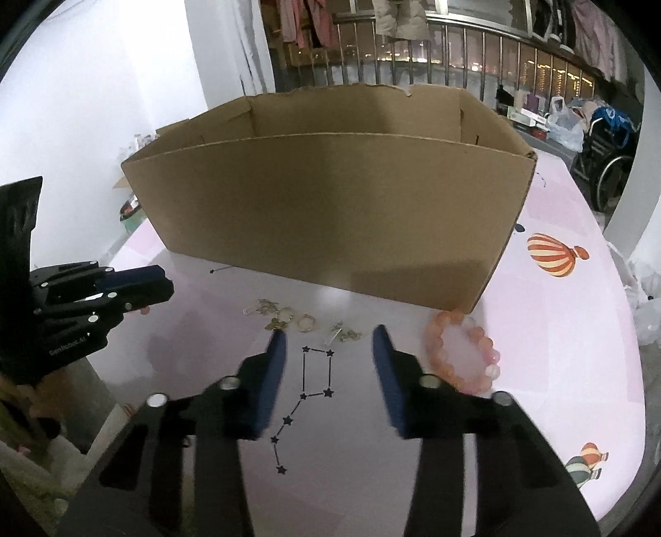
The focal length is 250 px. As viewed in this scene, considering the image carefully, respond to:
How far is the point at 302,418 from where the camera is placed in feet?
0.416

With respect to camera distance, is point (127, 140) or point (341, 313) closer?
point (341, 313)

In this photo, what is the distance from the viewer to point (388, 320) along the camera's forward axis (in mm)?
162

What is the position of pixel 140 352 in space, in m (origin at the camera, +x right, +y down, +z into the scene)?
(-0.157, 0.066, 0.164)

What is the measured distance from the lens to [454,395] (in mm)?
69

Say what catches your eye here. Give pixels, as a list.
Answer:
- table (558, 351)
- pink bead bracelet (462, 351)

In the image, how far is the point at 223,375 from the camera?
0.148 meters

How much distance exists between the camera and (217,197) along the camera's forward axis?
14.9cm

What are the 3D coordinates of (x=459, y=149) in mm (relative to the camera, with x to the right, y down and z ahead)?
(51, -48, 80)

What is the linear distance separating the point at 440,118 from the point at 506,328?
239 mm

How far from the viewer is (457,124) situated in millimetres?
232

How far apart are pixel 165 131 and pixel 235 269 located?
1527 millimetres

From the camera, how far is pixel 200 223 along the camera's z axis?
0.594 feet

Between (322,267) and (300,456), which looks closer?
(300,456)

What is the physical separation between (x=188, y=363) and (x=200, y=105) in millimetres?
1316

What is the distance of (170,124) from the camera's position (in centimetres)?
107.8

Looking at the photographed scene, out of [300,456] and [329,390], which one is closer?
[300,456]

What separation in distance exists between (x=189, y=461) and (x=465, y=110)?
1.222ft
